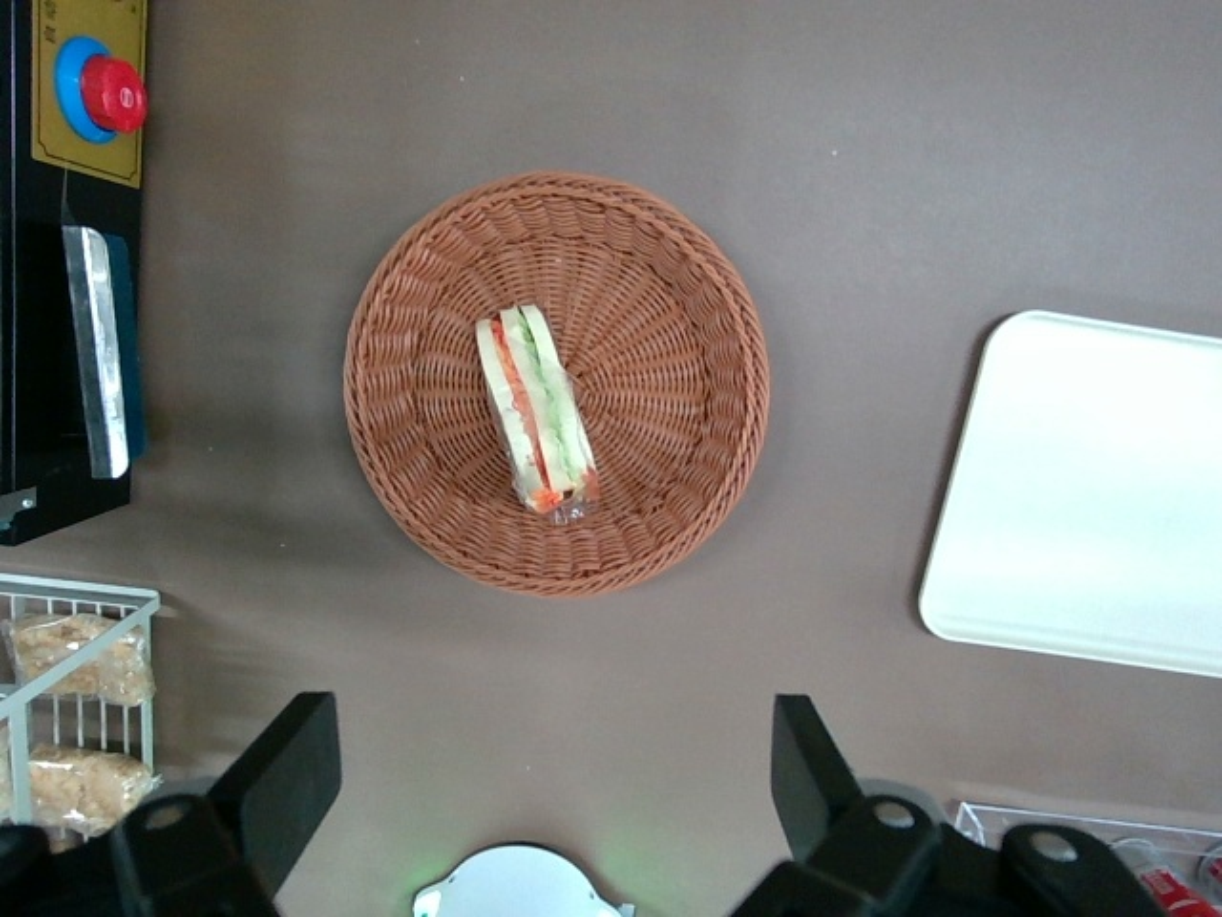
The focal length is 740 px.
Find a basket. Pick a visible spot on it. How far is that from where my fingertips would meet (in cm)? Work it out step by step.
Where the fingertips would meet: pixel (561, 706), depth ~ 16.3 cm
Basket: pixel (411, 287), depth ~ 51.1 cm
Ahead = object depth - fingertip depth = 51.1 - 16.3 = 34.8 cm
Right of the fingertips ~ -12.9 cm
Down from the fingertips ~ -17.7 cm
Straight-line distance = sqrt(ahead**2 + right**2 + down**2) = sqrt(34.8**2 + (-12.9)**2 + (-17.7)**2) = 41.1 cm
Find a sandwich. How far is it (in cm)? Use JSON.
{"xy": [535, 413], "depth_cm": 47.4}
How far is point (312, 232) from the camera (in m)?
0.536
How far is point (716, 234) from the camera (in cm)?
53.5
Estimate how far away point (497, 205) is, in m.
0.487
